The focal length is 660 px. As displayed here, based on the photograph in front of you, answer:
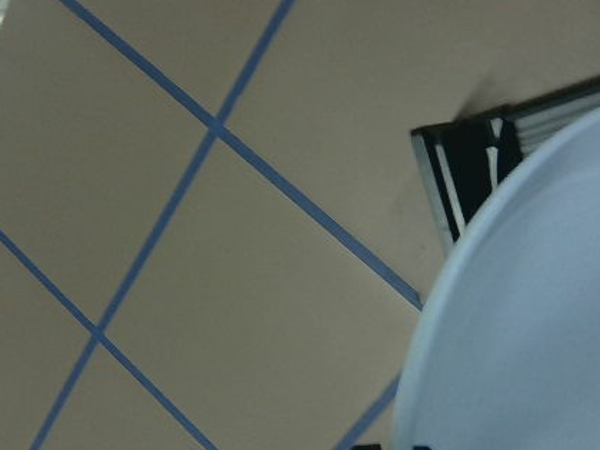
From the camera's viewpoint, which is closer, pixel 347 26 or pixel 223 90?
pixel 347 26

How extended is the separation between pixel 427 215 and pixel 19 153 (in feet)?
1.218

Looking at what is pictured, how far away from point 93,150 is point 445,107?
298 millimetres

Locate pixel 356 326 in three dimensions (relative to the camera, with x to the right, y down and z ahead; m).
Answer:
(0.043, 0.076, 0.494)

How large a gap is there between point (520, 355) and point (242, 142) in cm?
35.3

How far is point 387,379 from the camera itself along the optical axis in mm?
491

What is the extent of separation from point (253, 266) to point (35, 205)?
0.222m

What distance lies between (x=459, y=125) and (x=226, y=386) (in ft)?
0.967

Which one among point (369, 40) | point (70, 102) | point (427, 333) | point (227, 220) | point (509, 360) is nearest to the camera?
point (427, 333)

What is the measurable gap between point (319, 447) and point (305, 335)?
0.097m

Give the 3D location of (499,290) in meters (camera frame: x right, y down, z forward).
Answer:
(0.054, 0.018, 0.176)

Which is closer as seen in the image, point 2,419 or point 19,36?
point 19,36

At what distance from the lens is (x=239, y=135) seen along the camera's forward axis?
502 millimetres

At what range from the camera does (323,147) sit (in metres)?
0.476

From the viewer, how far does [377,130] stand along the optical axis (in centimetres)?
45.4

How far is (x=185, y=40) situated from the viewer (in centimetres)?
50.7

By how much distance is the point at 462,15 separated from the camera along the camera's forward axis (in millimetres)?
416

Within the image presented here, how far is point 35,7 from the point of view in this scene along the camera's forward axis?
562 mm

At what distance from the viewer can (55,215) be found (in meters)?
0.597

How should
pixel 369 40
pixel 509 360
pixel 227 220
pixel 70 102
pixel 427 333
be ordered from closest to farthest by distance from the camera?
pixel 427 333, pixel 509 360, pixel 369 40, pixel 227 220, pixel 70 102

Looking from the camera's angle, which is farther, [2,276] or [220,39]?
[2,276]

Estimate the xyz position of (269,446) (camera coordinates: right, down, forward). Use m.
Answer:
(-0.026, 0.185, 0.551)

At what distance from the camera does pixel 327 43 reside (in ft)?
1.507
